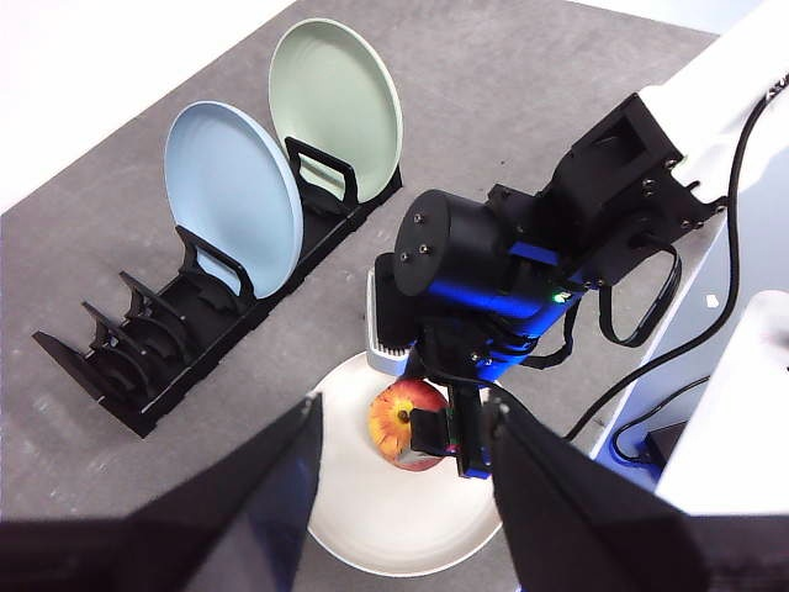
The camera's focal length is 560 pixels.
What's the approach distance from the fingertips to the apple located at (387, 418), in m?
0.275 m.
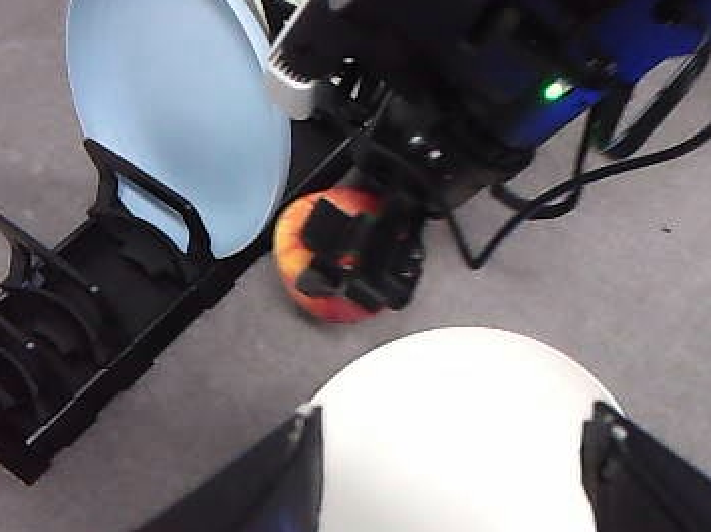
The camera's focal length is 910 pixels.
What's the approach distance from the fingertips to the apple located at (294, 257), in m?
0.377 m.
